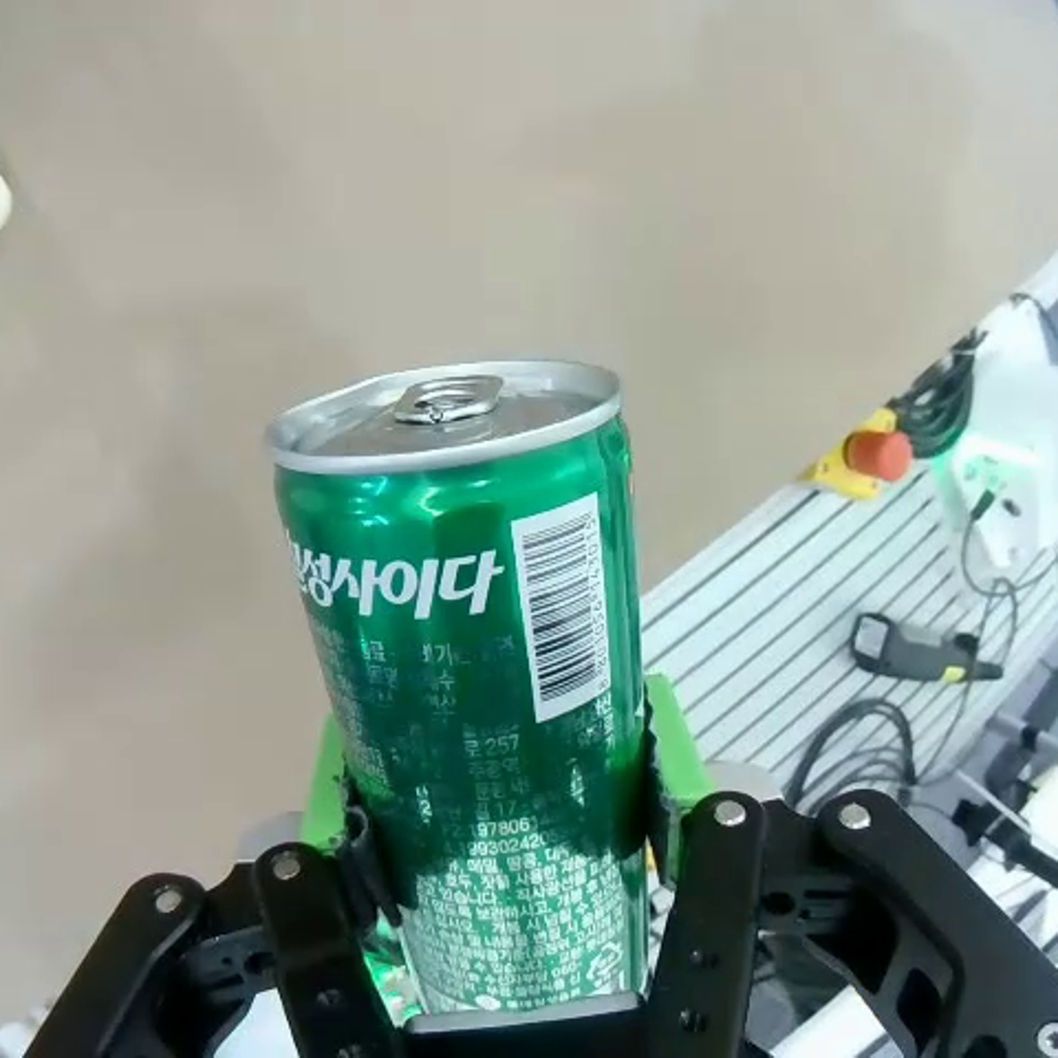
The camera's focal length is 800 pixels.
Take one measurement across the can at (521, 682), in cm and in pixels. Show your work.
Physical span ~ 4.5 cm
Endpoints: (334, 708), (640, 666)
Apparent span = sqrt((640 - 334)**2 + (708 - 666)**2) = 309 px
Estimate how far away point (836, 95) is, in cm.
40.3
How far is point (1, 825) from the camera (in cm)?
35.2
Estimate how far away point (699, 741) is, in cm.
64.0
